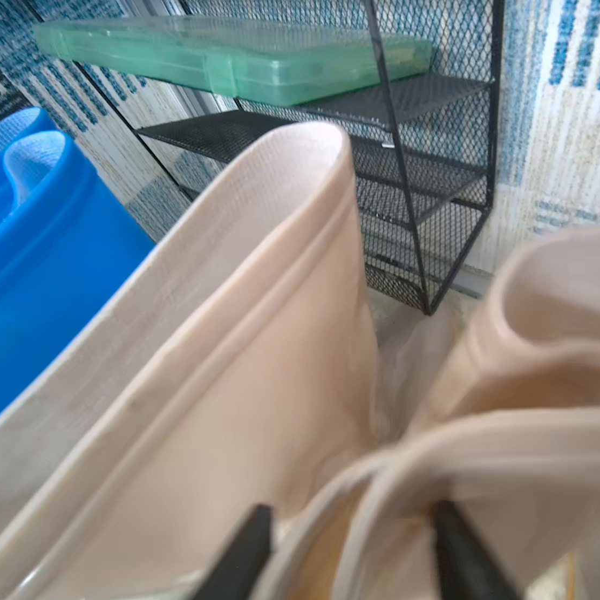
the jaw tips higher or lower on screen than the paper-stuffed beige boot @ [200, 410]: lower
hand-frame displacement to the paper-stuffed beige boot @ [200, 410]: 4.7 cm to the left, 1.7 cm up and 2.4 cm forward
